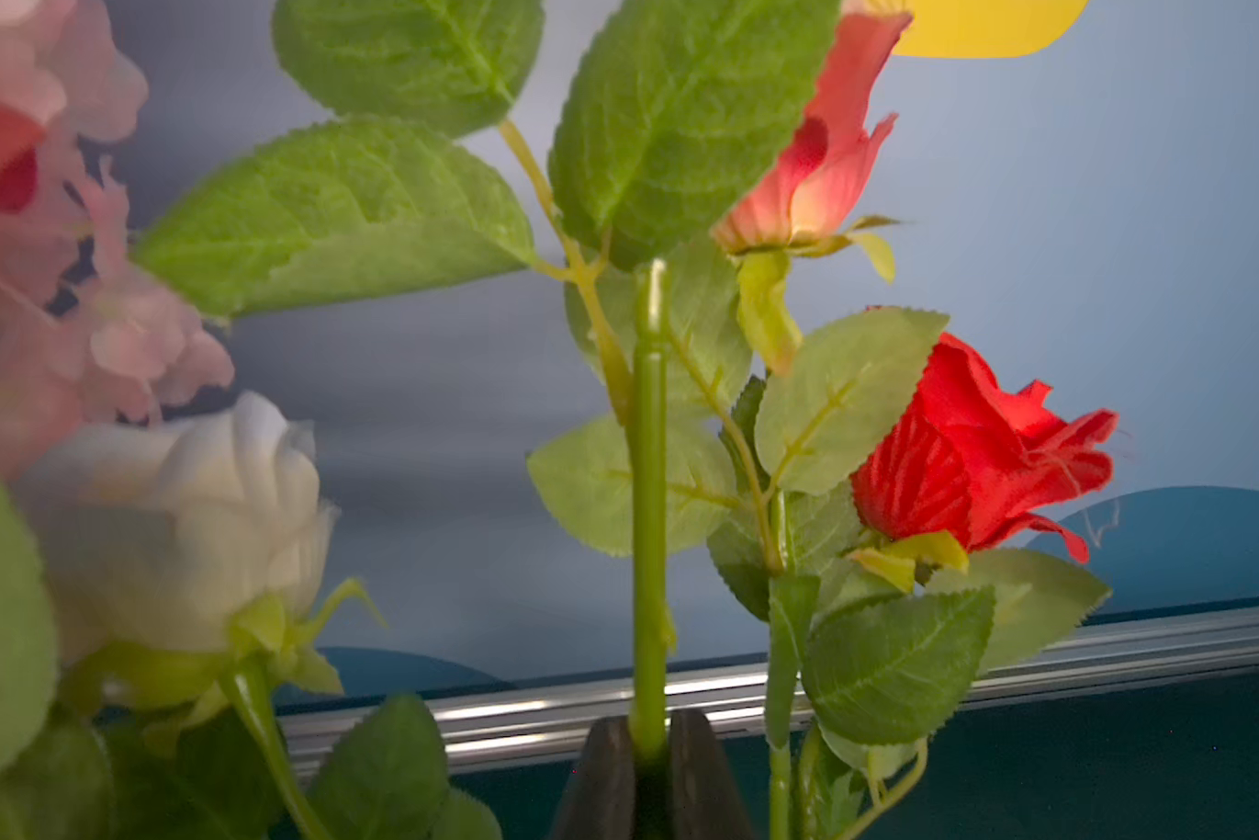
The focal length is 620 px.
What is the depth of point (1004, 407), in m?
0.137
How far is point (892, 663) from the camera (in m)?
0.139
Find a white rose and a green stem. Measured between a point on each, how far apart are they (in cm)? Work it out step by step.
White rose: at (178, 516), depth ≈ 12.1 cm
Green stem: at (245, 684), depth ≈ 13.0 cm
Offset across the image ≈ 3.6 cm
Depth offset = 13.0 − 12.1 = 0.9 cm
Total distance = √(offset across the image² + depth offset²) = √(3.6² + 0.9²) = 3.7 cm
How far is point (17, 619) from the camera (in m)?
0.070
